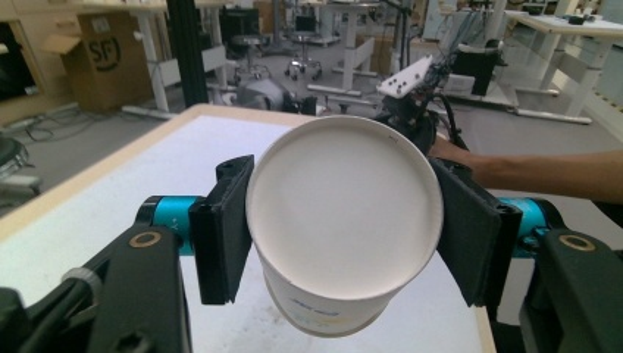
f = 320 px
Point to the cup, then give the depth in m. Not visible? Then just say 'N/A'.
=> (346, 221), 0.08 m
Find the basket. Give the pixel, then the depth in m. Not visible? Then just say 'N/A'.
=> N/A
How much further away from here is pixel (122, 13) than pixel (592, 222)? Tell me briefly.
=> It's 0.67 m deeper.
